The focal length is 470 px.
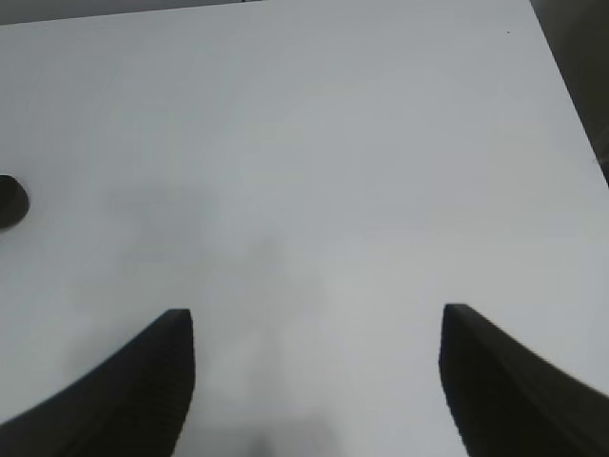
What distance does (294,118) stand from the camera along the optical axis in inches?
19.31

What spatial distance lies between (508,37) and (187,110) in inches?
14.72

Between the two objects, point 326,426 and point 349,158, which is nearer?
point 326,426

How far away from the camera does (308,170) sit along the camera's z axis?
1.475 ft

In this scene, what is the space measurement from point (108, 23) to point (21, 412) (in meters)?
0.46

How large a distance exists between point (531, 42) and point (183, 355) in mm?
571

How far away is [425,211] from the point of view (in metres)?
0.42

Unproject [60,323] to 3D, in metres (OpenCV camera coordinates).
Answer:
(-0.187, 0.085, 0.369)

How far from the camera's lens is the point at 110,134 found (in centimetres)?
48.4

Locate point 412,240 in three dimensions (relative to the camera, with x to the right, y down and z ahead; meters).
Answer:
(0.091, 0.024, 0.402)

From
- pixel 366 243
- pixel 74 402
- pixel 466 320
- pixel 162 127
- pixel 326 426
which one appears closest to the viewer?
pixel 74 402

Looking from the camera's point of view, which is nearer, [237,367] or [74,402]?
[74,402]

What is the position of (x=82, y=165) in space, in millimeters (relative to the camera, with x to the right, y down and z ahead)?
(-214, -45, 461)

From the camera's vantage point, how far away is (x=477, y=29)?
22.21 inches

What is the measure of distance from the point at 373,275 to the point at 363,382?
8.4cm

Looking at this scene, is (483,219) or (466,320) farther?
(483,219)

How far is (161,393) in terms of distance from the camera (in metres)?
0.10

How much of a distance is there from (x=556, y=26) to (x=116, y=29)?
623 mm

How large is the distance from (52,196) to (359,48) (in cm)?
36.0

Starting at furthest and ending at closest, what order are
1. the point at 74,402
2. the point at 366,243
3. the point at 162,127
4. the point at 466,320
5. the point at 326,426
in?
the point at 162,127 > the point at 366,243 > the point at 326,426 > the point at 466,320 > the point at 74,402

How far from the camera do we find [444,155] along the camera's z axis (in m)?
0.46

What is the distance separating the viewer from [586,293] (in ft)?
1.21

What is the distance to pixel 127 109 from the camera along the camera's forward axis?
19.85 inches
